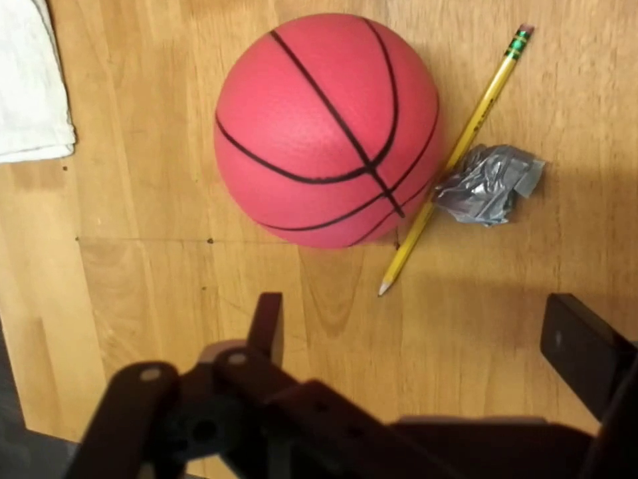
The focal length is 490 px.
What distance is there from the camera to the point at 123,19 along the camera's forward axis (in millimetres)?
370

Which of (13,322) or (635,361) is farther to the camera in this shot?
(13,322)

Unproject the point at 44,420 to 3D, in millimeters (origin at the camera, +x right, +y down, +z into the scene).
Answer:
(-308, 203, 548)

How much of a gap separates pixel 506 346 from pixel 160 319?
28.6 cm

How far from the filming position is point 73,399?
51.4 centimetres

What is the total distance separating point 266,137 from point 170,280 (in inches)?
9.70

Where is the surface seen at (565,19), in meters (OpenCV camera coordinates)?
(0.126, -0.113, 0.249)

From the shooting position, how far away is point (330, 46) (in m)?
0.20

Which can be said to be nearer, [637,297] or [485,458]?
[485,458]

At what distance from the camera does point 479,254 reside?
0.974 ft

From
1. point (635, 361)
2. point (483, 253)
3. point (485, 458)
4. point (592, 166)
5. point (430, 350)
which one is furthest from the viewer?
point (430, 350)

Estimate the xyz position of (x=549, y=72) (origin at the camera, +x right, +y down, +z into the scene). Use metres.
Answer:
(0.122, -0.089, 0.258)

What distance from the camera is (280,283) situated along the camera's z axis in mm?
365

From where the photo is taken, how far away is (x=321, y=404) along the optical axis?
9.2cm

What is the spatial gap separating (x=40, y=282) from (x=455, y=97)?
432 mm

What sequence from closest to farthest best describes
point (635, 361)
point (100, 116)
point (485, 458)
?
point (485, 458) < point (635, 361) < point (100, 116)

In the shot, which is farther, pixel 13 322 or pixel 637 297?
pixel 13 322

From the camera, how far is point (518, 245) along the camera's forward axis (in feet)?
0.94

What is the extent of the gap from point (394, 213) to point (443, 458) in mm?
150

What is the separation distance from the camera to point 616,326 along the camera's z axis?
0.897 feet

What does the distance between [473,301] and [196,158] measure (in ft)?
0.74

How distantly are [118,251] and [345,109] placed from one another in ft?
1.01

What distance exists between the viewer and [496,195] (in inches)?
10.31
